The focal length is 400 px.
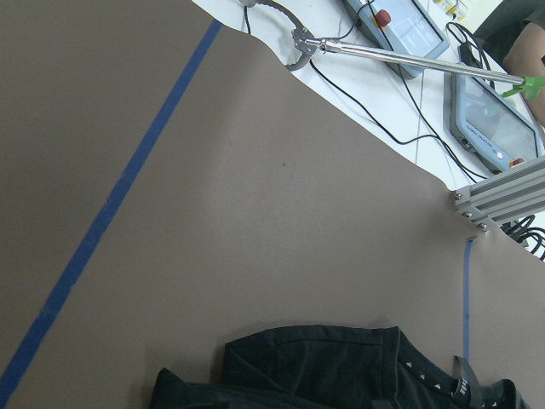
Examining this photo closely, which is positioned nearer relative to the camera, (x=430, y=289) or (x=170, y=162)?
(x=170, y=162)

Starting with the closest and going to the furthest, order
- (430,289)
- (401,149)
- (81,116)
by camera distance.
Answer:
(81,116), (430,289), (401,149)

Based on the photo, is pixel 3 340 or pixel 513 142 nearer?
pixel 3 340

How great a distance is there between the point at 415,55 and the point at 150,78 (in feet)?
1.854

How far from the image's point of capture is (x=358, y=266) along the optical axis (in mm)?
397

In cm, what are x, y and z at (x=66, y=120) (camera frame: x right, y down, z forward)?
(-15.1, -6.3, 29.0)

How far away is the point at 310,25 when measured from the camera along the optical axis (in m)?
0.677

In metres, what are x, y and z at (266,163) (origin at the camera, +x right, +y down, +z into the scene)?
(-0.006, -0.042, 0.379)

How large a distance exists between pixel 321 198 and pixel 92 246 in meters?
0.220

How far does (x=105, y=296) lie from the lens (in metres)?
0.264

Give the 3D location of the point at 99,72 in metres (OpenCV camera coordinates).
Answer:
(-0.139, -0.108, 0.317)

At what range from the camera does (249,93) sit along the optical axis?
39.8 centimetres

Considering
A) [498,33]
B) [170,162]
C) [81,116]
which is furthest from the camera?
[498,33]

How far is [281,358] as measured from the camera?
31.5cm

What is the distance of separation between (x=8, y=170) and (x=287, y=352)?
9.43 inches

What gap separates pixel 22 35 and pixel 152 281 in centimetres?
20.8

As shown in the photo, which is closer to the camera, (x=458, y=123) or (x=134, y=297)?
(x=134, y=297)

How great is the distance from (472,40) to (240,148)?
3.093ft

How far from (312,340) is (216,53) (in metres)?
0.286

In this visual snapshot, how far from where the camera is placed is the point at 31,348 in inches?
9.15

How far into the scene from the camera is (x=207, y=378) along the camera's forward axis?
0.281 meters

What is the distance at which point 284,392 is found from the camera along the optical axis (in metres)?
0.297

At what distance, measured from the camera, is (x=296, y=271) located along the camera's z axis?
13.97 inches
